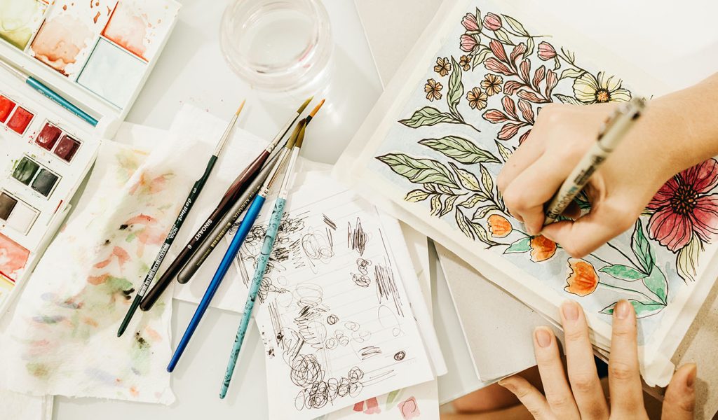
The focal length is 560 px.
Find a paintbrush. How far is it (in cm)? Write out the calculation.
Pixel: (263, 260)
Edge pixels: (221, 397), (323, 101)
Apparent span = sqrt((323 - 221)**2 + (397 - 101)**2) = 313 px
Real span ~ 17.9 cm
Distance from the camera = focal length * real span / apparent span = 560 * 17.9 / 313 = 32.0 cm
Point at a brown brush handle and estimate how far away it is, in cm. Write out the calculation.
Pixel: (204, 231)
Edge pixels: (142, 309), (267, 152)
Apparent span = sqrt((267 - 142)**2 + (309 - 152)**2) = 201 px
Real span ~ 11.7 cm
Distance from the camera = focal length * real span / apparent span = 560 * 11.7 / 201 = 32.6 cm
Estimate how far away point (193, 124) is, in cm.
33.2
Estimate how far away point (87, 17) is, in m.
0.326
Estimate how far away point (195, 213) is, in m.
0.332
